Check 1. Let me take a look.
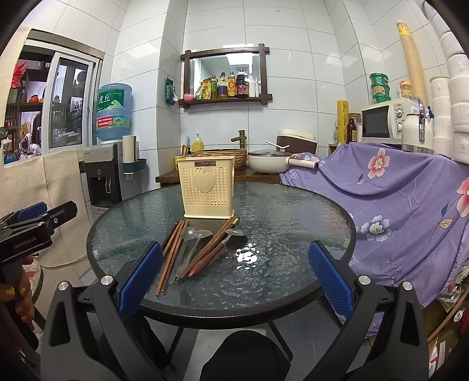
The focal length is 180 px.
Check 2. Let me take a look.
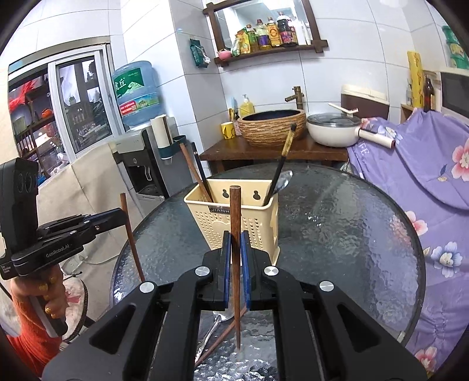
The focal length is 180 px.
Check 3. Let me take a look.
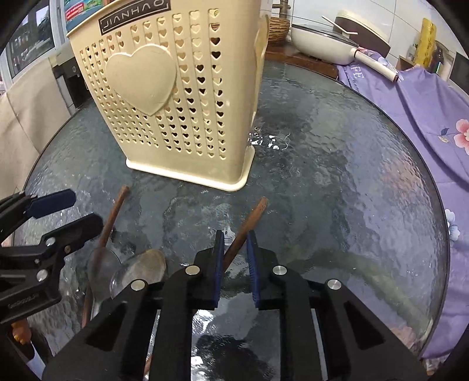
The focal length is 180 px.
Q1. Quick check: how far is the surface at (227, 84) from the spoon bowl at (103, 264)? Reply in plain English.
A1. Somewhere around 0.154 meters.

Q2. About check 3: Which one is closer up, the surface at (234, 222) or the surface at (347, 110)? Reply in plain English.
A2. The surface at (234, 222) is the nearer one.

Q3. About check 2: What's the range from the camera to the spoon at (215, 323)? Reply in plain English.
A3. It's roughly 0.232 meters from the lens.

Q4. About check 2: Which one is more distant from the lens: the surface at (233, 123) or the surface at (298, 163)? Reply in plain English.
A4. That would be the surface at (233, 123).

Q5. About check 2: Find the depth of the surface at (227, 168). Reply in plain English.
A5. Its depth is about 1.058 meters.

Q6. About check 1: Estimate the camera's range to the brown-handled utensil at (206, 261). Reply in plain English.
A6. It's about 0.275 meters away.

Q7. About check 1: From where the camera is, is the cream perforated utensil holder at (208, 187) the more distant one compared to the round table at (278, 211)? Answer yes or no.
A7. No

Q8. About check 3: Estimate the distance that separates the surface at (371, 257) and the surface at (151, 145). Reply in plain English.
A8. It's about 0.217 meters.

